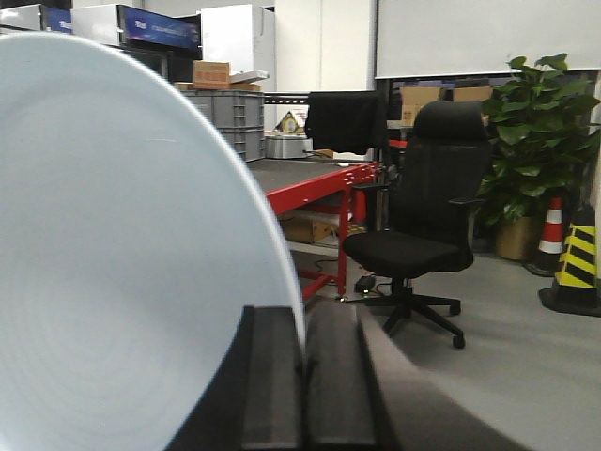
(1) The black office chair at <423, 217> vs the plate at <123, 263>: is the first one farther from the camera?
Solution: Yes
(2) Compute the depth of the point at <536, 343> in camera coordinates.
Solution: About 220.1 cm
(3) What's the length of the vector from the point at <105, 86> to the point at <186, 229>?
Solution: About 5.2 cm
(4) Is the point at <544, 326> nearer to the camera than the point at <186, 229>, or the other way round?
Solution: The point at <186, 229>
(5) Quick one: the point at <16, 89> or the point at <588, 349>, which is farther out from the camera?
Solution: The point at <588, 349>
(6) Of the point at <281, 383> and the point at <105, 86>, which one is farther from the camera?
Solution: The point at <105, 86>
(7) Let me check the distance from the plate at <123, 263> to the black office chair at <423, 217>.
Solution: About 235.4 cm
